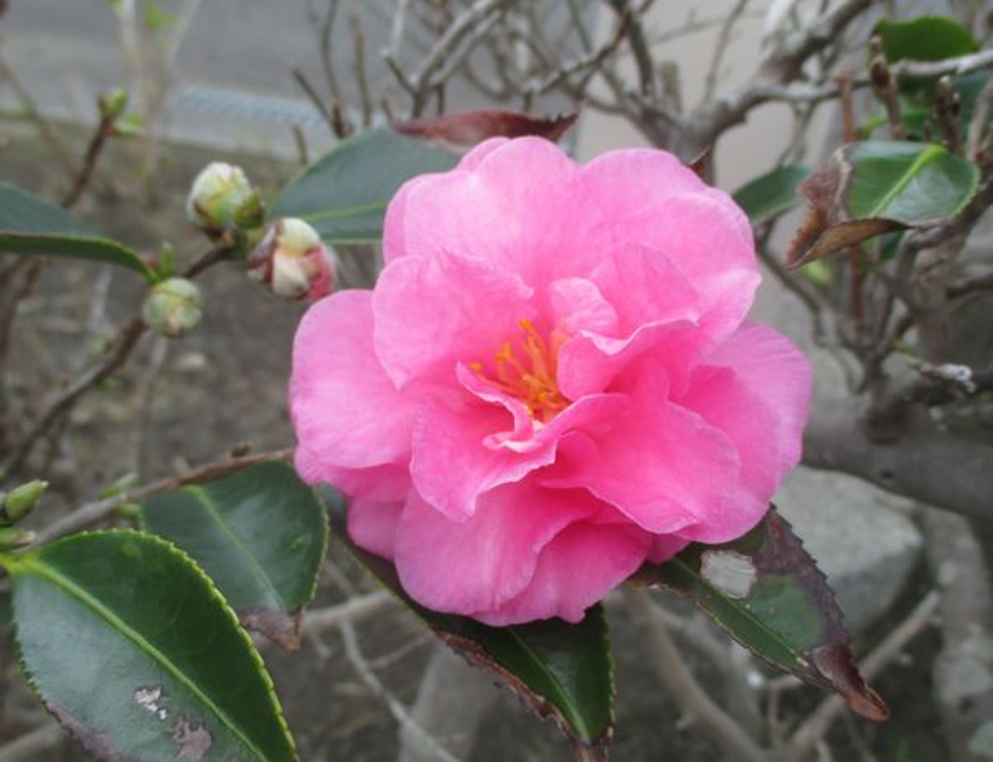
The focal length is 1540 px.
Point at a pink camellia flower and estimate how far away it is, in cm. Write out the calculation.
Pixel: (548, 381)
Edge pixels: (310, 480), (756, 277)
Span in the image = √((756 − 310)² + (480 − 277)²) = 490 px
True span ≈ 7.6 cm
Depth = focal length × true span ÷ span in the image = 1540 × 7.6 ÷ 490 = 23.9 cm
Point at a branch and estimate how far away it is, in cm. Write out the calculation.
Pixel: (152, 489)
Edge pixels: (40, 531), (291, 449)
Span in the image = √((291 − 40)² + (531 − 449)²) = 264 px
True span ≈ 5.1 cm
Depth = focal length × true span ÷ span in the image = 1540 × 5.1 ÷ 264 = 29.7 cm
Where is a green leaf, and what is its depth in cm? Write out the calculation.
Pixel: (522, 655)
Edge pixels: (324, 493), (611, 711)
Span in the image = √((611 − 324)² + (711 − 493)²) = 360 px
True span ≈ 5.7 cm
Depth = focal length × true span ÷ span in the image = 1540 × 5.7 ÷ 360 = 24.4 cm
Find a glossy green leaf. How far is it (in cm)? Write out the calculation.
Pixel: (771, 607)
Edge pixels: (691, 545), (886, 710)
Span in the image = √((886 − 691)² + (710 − 545)²) = 255 px
True span ≈ 4.0 cm
Depth = focal length × true span ÷ span in the image = 1540 × 4.0 ÷ 255 = 24.2 cm
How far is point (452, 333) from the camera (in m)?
0.25
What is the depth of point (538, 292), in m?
0.25
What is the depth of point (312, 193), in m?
0.32
